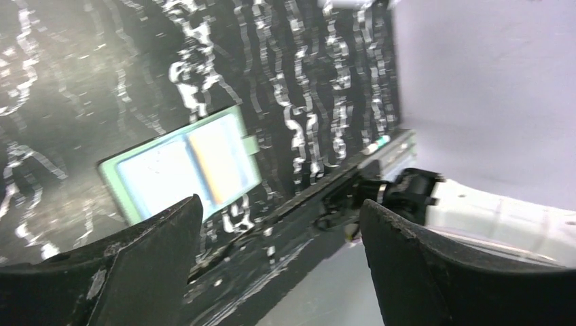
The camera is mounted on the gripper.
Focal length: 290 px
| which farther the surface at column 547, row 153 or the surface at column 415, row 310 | The surface at column 547, row 153 |
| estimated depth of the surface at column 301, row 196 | 46.0 centimetres |
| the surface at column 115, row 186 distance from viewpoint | 26.1 centimetres |
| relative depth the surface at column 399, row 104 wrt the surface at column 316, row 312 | 17.7 centimetres |
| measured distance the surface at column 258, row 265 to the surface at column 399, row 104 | 50.5 centimetres |
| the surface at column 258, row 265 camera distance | 40.7 centimetres |
